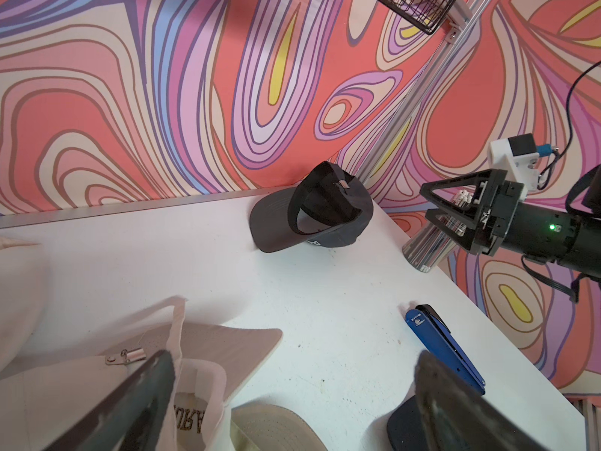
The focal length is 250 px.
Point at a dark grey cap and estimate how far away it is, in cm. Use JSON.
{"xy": [332, 199], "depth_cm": 53.3}
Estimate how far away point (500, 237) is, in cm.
29.9
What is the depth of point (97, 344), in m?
0.27
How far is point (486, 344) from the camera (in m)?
0.54
